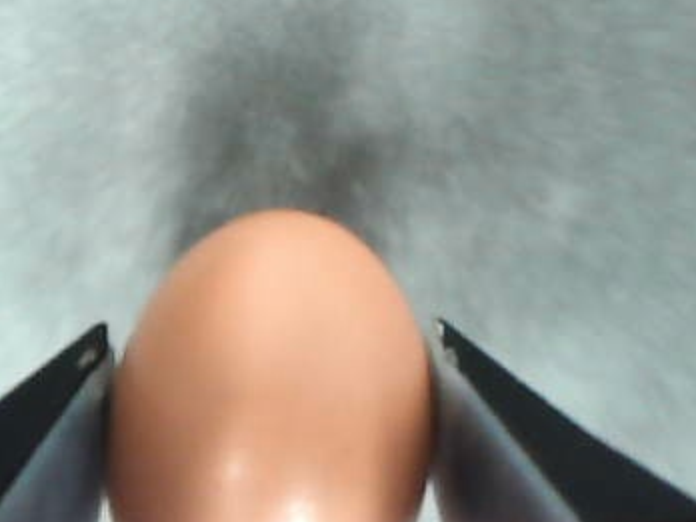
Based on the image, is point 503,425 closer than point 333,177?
Yes

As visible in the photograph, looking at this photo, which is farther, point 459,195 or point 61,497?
point 459,195

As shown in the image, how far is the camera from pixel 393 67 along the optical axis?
145 mm

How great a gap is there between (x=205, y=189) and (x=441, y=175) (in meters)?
0.039

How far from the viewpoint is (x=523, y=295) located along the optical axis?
0.501 feet

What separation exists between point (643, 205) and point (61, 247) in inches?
3.78

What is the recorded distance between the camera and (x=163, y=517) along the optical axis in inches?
3.87

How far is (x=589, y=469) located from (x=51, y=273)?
9.4 cm

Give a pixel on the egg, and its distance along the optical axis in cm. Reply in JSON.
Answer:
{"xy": [273, 419], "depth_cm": 9.8}

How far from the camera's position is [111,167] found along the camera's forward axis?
0.147 metres

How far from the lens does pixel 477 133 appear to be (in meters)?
0.147

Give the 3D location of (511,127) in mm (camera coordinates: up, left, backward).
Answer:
(22, -26, -147)

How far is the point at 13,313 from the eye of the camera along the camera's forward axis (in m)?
0.152

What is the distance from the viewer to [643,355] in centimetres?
15.5

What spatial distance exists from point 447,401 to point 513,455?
1.9 cm

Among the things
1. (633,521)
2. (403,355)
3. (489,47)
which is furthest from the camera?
(489,47)

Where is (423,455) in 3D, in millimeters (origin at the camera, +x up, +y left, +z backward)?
(-23, -9, -112)

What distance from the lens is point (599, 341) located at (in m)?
0.154
